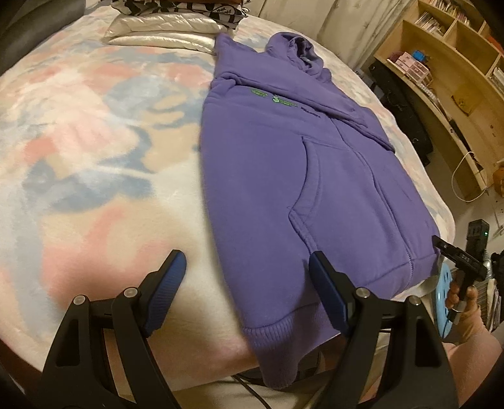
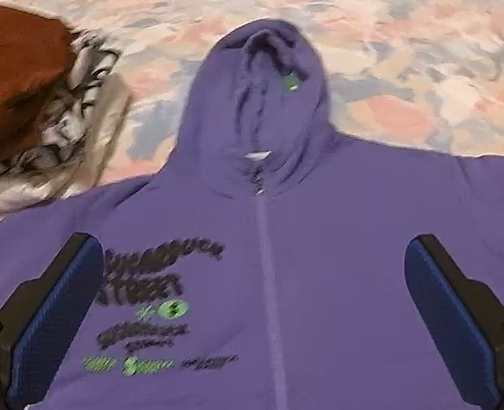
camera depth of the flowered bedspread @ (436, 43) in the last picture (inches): 30.3
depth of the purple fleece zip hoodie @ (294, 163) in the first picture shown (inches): 8.2
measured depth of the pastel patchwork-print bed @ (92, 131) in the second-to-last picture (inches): 5.6
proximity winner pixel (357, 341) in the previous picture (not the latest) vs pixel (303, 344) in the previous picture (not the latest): pixel (357, 341) in the previous picture (not the latest)
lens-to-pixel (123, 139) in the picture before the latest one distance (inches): 6.1
